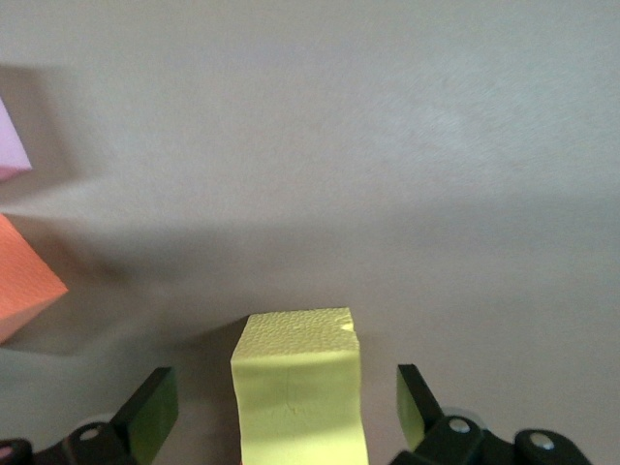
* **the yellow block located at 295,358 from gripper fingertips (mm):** 6
